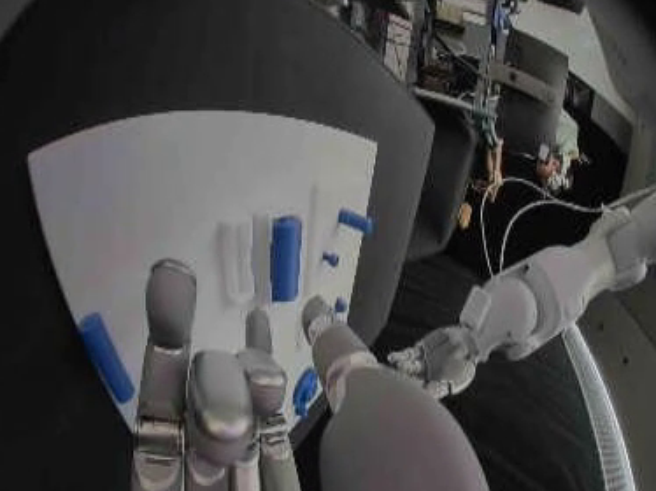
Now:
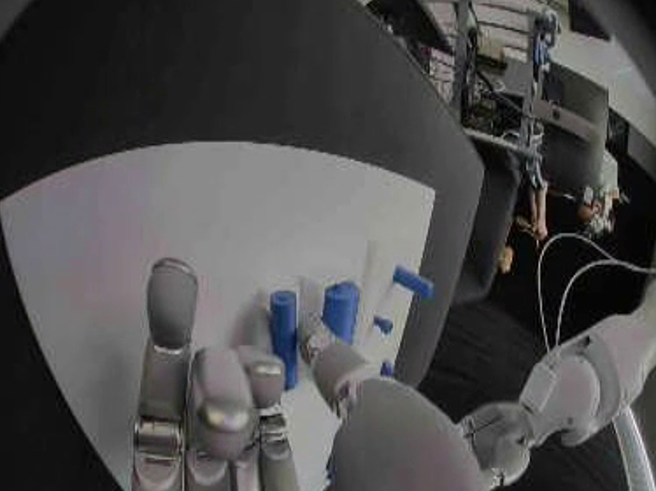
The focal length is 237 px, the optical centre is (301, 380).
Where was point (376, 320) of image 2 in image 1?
[324, 255]
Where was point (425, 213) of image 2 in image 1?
[368, 163]
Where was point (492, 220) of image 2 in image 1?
[448, 177]
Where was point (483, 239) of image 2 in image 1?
[441, 197]
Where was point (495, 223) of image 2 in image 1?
[451, 181]
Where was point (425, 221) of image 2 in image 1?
[370, 172]
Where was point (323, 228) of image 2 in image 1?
[275, 175]
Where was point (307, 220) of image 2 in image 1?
[262, 168]
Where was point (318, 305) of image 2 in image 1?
[268, 236]
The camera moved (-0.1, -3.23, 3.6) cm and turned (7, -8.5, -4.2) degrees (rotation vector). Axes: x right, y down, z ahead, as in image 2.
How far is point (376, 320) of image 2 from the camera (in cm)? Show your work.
Match in image 1: (324, 255)
Lens distortion: too large to triangulate
Depth ≈ 24.0 cm
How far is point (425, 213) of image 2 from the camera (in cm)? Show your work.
Match in image 1: (368, 163)
Lens distortion: too large to triangulate
Depth ≈ 24.6 cm
